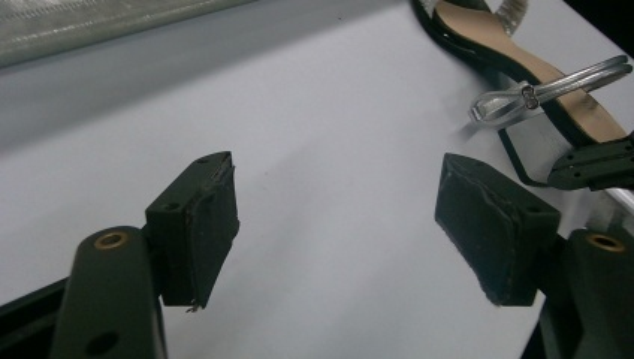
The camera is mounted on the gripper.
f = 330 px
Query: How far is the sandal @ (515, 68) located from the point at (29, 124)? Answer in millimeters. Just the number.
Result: 315
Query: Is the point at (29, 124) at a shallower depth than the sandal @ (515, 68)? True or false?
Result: true
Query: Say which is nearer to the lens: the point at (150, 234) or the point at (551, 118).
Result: point at (150, 234)
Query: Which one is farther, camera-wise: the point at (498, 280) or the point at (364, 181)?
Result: point at (364, 181)
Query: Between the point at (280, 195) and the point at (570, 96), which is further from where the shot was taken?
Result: point at (570, 96)
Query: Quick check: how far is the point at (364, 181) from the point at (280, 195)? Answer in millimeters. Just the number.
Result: 53
